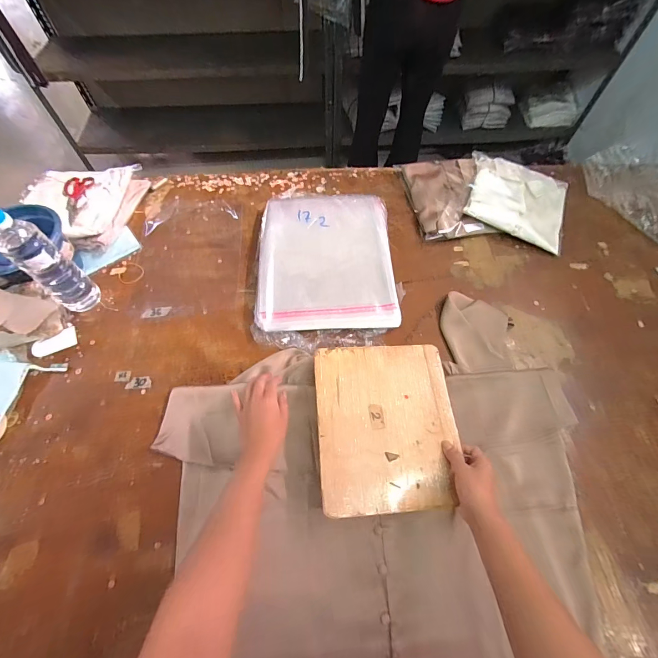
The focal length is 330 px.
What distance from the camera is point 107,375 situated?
2.281 feet

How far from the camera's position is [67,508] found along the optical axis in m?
0.579

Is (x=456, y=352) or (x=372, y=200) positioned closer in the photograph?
(x=456, y=352)

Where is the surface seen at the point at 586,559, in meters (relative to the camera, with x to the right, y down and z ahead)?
(0.427, 0.382, 0.546)

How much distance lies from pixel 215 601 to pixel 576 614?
21.77 inches

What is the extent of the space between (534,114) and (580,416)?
194.4 cm

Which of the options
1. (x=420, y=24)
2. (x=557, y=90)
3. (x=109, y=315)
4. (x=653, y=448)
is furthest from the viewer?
(x=557, y=90)

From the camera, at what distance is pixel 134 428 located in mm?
647

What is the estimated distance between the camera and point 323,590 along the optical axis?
525mm

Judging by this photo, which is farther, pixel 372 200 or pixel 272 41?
pixel 272 41

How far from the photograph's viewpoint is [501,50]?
1.610 meters

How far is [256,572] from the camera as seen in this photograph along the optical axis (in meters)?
0.520

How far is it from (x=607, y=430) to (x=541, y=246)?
457 millimetres

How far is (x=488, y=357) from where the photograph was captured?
0.705 m

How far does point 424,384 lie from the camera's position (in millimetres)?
625

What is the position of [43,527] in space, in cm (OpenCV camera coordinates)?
(-49.1, 34.2, 56.6)

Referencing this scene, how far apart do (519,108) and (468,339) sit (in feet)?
6.011

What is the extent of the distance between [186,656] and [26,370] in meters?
0.669

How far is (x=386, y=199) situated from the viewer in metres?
0.931

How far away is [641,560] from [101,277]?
1.220 m

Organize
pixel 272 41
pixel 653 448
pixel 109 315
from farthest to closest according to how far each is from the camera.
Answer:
pixel 272 41 → pixel 109 315 → pixel 653 448

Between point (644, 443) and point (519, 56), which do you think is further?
point (519, 56)

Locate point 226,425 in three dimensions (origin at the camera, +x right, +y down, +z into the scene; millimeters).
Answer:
(-199, 188, 639)
